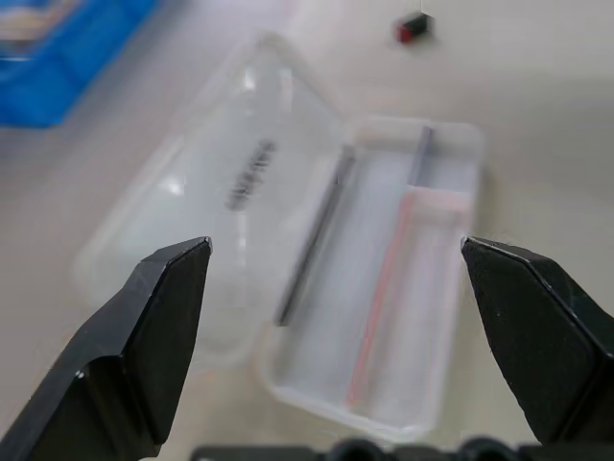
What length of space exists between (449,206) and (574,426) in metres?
0.177

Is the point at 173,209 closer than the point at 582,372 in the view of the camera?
No

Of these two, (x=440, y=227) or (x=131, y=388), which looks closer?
(x=131, y=388)

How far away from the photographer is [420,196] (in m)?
0.237

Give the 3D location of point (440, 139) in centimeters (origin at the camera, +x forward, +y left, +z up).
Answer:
(26.1, -9.3, 6.4)

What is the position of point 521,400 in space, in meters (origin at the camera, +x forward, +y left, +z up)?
(0.077, -0.044, -0.035)

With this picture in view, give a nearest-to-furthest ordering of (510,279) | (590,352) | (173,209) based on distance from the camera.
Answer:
(590,352), (510,279), (173,209)

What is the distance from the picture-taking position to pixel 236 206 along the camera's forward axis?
0.204 m

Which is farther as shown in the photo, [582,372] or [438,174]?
[438,174]

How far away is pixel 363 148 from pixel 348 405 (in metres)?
0.169

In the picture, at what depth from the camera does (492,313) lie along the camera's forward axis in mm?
90

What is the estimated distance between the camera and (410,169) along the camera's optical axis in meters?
0.252

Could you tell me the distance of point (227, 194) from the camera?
20.1 cm

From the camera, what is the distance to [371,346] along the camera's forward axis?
193 millimetres

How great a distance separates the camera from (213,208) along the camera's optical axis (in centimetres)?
19.4

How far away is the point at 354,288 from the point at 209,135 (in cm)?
11.4

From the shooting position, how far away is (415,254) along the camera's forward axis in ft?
0.713

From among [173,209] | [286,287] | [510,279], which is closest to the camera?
[510,279]

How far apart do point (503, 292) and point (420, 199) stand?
15.7cm

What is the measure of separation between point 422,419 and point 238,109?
0.185 m

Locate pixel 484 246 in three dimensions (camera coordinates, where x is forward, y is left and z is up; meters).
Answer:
(0.096, -0.045, -0.004)

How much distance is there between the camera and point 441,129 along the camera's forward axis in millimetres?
266

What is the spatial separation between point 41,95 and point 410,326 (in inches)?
14.00
